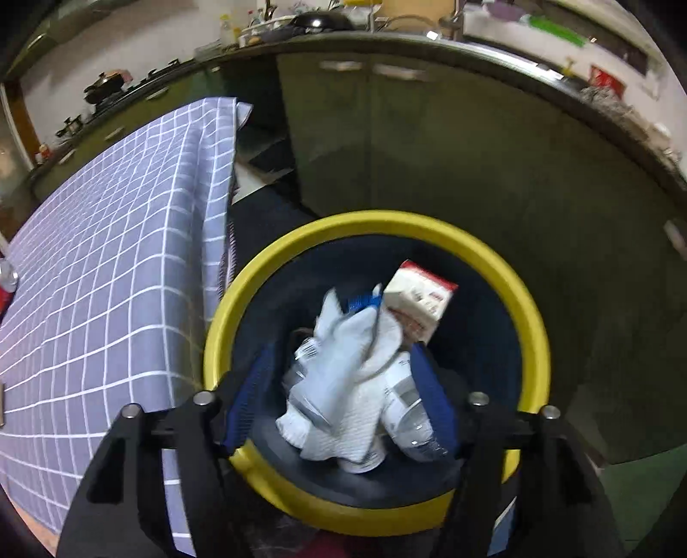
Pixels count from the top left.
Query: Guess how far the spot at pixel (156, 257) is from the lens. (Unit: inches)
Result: About 5.7 in from the camera.
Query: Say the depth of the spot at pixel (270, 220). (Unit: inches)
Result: Its depth is about 46.9 in.
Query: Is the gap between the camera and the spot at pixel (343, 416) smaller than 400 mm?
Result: yep
